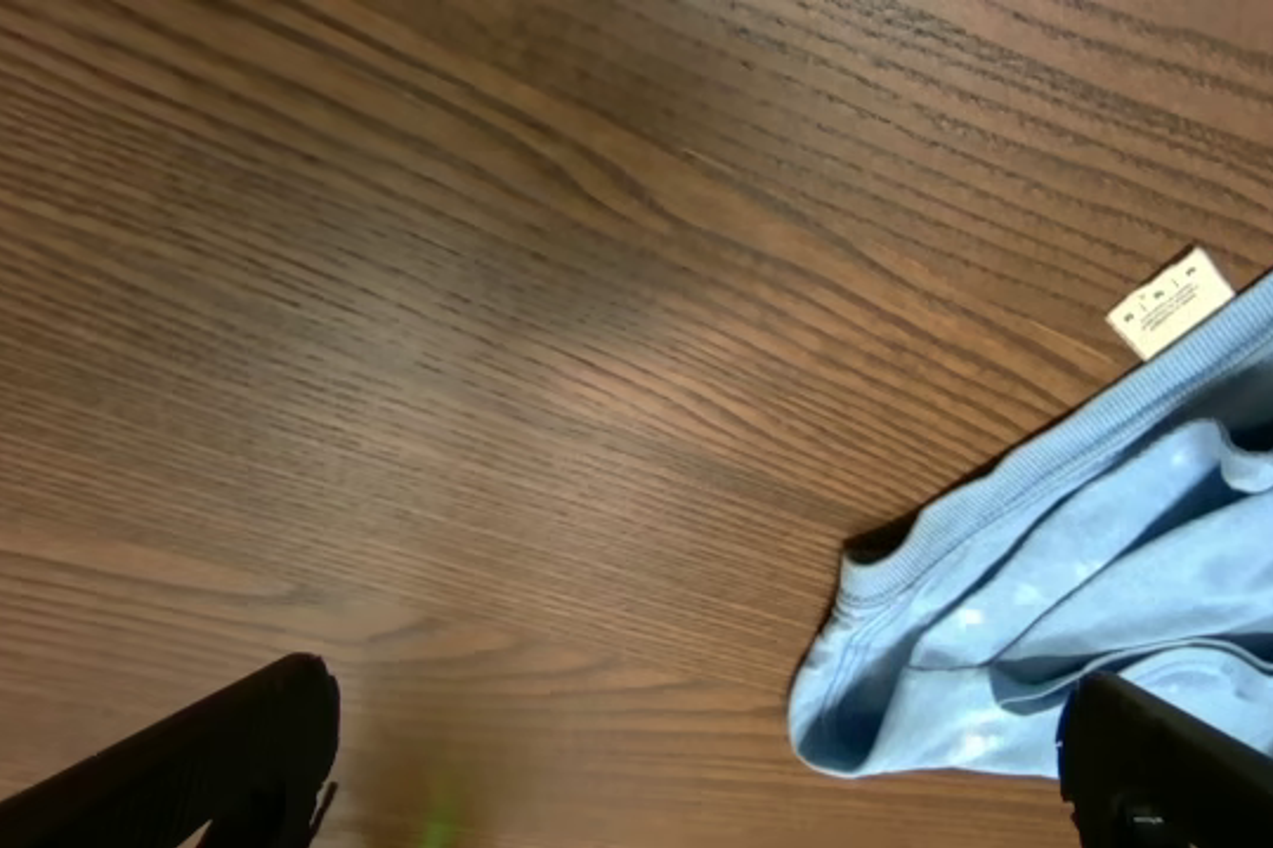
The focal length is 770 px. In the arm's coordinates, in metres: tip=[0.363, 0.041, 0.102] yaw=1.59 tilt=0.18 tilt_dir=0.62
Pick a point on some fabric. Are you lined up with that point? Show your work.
Fabric: pixel (1203, 546)
Spot straight below the gripper: (654, 305)
Offset right in the picture ≈ 0.165 m
Offset up in the picture ≈ -0.080 m
Picture right, in the arm's axes = (cos(yaw), sin(yaw)) = (cos(1.59), sin(1.59)) = (-0.019, 1.000)
Picture up, in the arm's axes = (-sin(yaw), cos(yaw)) = (-1.000, -0.019)
Move = offset right * picture right + offset up * picture up = 0.165 * (-0.019, 1.000) + (-0.080) * (-1.000, -0.019) = (0.077, 0.167) m
Target = tip + move = (0.363, 0.041) + (0.077, 0.167) = (0.440, 0.208) m
Distance to move = sqrt(0.077^2 + 0.167^2) = 0.184 m
Lined up (within 0.02 m)? 0.184 >= 0.02, so no
